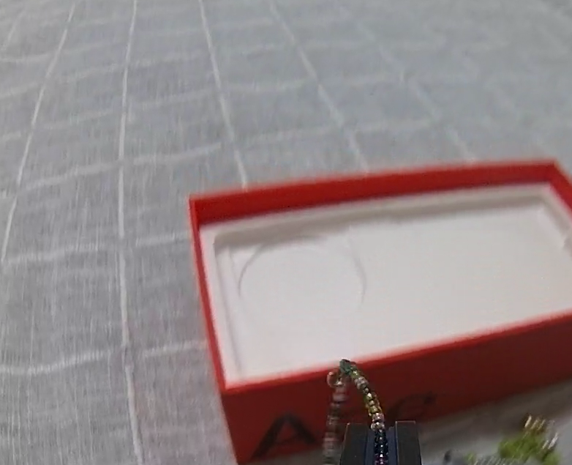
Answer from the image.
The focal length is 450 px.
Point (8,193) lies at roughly 30.1 cm from the camera.
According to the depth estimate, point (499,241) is 22.8 cm from the camera.
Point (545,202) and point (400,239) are 8.2 cm apart.
